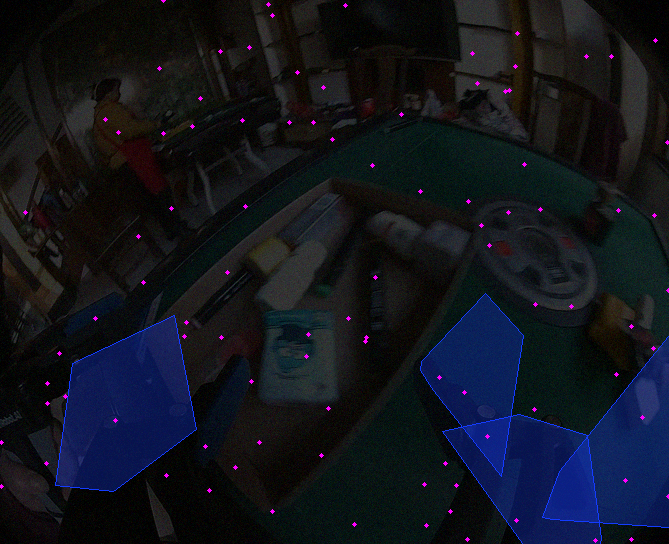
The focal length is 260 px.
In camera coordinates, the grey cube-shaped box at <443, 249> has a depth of 7.8 inches.
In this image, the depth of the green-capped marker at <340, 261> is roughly 9.7 inches.
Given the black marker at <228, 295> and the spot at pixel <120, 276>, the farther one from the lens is the spot at pixel <120, 276>.
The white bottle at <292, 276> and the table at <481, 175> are 14.2 inches apart.
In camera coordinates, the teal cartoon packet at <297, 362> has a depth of 6.9 inches.
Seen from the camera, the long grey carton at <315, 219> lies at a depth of 10.8 inches.
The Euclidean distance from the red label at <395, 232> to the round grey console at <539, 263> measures 7.2 inches.
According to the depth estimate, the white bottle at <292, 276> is 8.8 inches from the camera.
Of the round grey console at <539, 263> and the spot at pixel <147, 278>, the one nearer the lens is the round grey console at <539, 263>.
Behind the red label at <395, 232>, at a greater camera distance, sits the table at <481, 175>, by 4.3 inches.
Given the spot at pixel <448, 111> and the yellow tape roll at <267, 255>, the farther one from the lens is the spot at pixel <448, 111>.
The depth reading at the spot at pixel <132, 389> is 7.9 inches.
